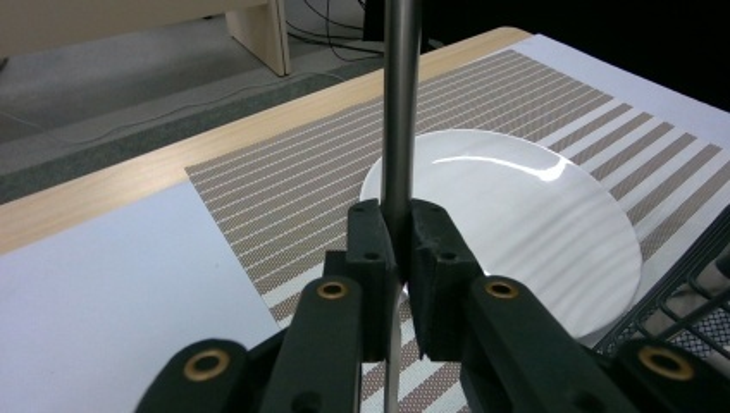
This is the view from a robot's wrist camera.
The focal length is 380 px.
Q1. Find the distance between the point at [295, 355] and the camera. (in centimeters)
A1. Roughly 5.4 cm.

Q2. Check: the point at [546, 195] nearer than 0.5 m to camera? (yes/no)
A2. Yes.

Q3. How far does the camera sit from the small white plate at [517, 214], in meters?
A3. Roughly 0.294 m.

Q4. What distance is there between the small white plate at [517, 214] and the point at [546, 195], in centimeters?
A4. Roughly 3.7 cm.

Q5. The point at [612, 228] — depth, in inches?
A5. Roughly 11.0 in.

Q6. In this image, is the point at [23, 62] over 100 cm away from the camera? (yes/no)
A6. Yes.

